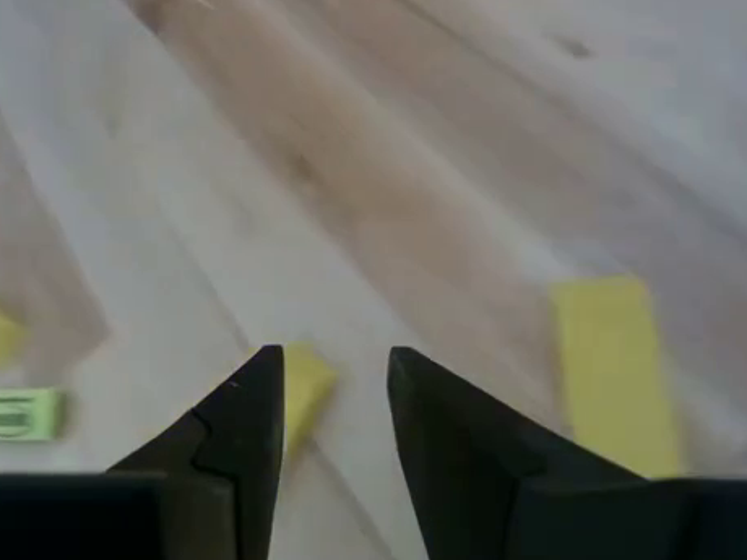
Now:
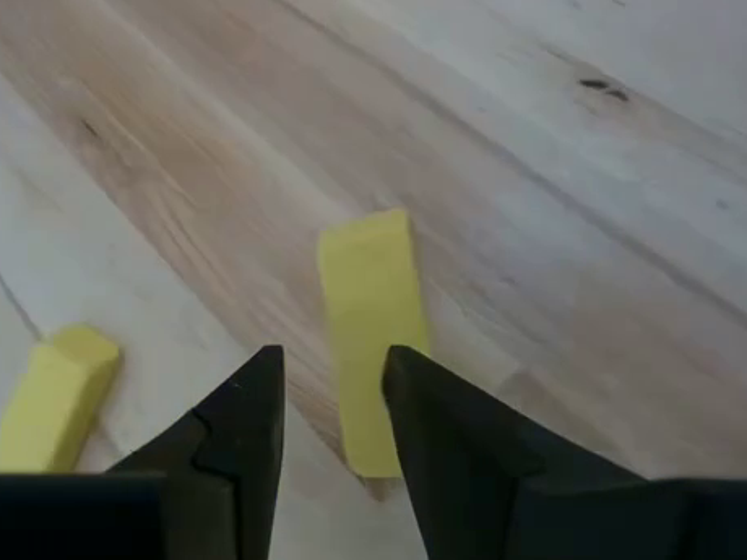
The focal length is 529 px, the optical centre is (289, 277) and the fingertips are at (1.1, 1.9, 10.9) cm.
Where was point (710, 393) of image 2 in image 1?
out of view
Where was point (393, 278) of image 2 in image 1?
[632, 345]
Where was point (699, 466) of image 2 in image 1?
out of view
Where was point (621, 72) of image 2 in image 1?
out of view
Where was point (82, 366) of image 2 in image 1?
[305, 383]
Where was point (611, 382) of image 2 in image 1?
out of view
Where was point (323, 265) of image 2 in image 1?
[559, 323]
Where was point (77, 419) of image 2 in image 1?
[298, 432]
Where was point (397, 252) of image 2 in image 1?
[635, 321]
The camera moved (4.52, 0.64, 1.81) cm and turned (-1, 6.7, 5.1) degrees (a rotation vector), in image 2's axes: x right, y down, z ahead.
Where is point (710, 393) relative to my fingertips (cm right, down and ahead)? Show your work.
Same point in image 1: out of view, so can't triangulate
Depth by eye ≈ 10.1 cm
Right of the camera ≈ 8.2 cm
Down from the camera ≈ 2.2 cm
Offset = (right, down, depth) - fingertips = (8.2, 2.2, 10.1) - (1.1, 1.9, 10.9) = (7.1, 0.3, -0.8) cm
Between the fingers? no
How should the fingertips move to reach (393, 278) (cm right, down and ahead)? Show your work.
Same point in image 1: (632, 345)
Lens distortion: small
Without the rotation = (632, 345) rotated by (1, -6.7, -5.1) degrees = (553, 305)
Disparity in x = 553 - 393 = 160 px
Pixels from centre = 553 - 289 = 264 px
Depth = (focal length · move right - pixels from centre · move ahead) / disparity = (529 · 4.52 - 264 · 1.81) / 160 = (2391.08 - 477.84) / 160 = 1913.24 / 160 = 12.0 cm
Right of the camera = (x - centre x) · depth / focal length = (393 - 289) · 12.0 / 529 = 2.4 cm
Down from the camera = (y - centre y) · depth / focal length = (278 - 277) · 12.0 / 529 = 0.0 cm
Offset = (right, down, depth) - fingertips = (2.4, 0.0, 12.0) - (1.1, 1.9, 10.9) = (1.3, -1.9, 1.1) cm
Between the fingers? no
